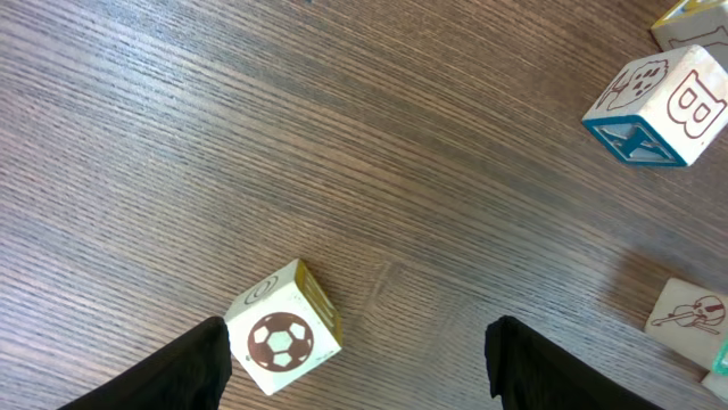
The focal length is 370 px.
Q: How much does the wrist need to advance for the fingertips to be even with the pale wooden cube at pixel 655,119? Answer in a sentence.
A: In the gripper's forward direction, the gap from the tips to the pale wooden cube at pixel 655,119 measures 56 millimeters.
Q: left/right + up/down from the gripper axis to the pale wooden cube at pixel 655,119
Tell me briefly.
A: Move 101 millimeters right and 44 millimeters up.
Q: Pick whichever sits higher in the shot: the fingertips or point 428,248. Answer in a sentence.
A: In the shot, point 428,248 appears higher than the fingertips.
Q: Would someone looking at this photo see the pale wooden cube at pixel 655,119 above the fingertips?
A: Yes.
